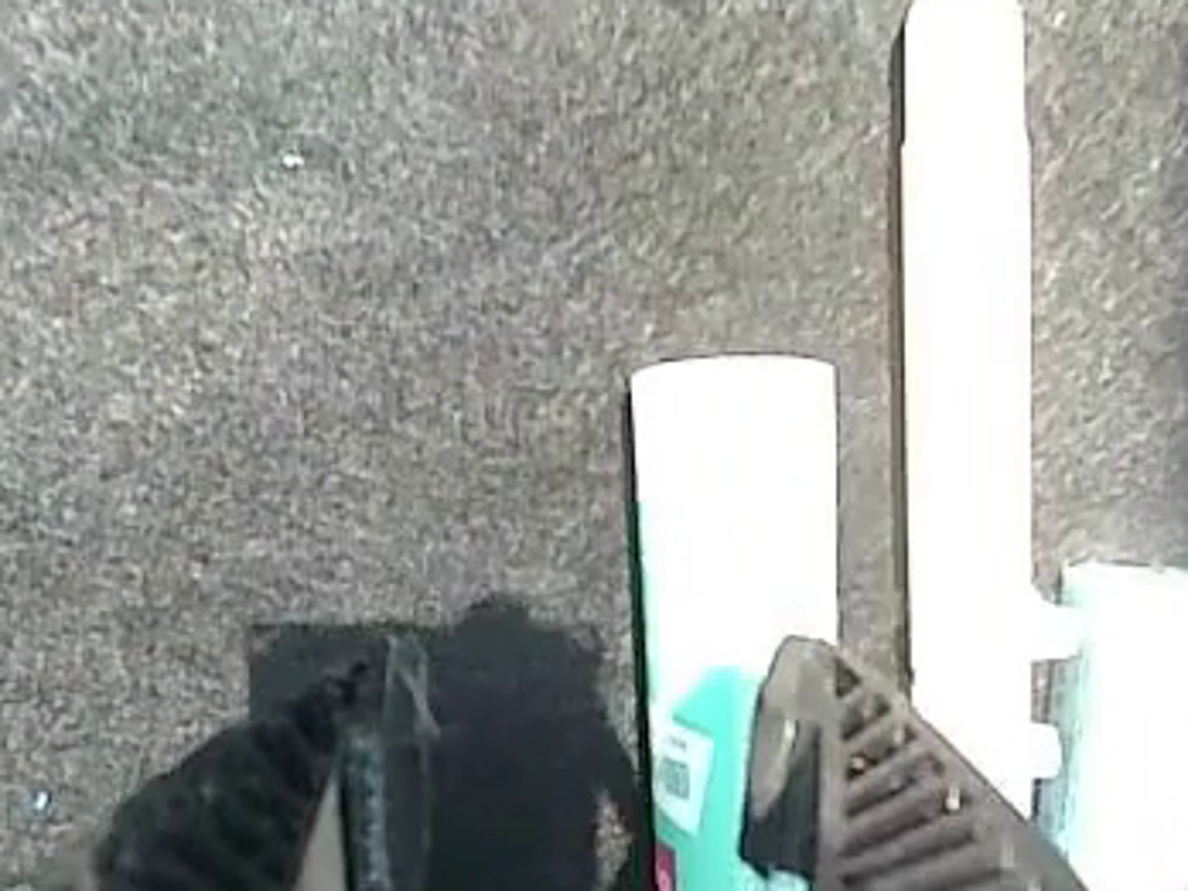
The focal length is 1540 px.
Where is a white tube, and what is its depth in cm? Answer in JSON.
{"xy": [732, 544], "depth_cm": 14.8}
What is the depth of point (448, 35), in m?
0.161
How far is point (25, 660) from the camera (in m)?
0.169
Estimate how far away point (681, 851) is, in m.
0.155
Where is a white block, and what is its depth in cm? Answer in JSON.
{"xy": [1179, 718], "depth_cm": 15.6}
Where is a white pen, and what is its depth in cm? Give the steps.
Location: (964, 271)
Opposite edges: (901, 396), (1034, 390)
Size in pixels = √((1034 − 901)² + (396 − 390)²) = 133 px
Actual size ≈ 1.3 cm
Depth = focal length × actual size ÷ size in pixels = 1540 × 1.3 ÷ 133 = 15.1 cm
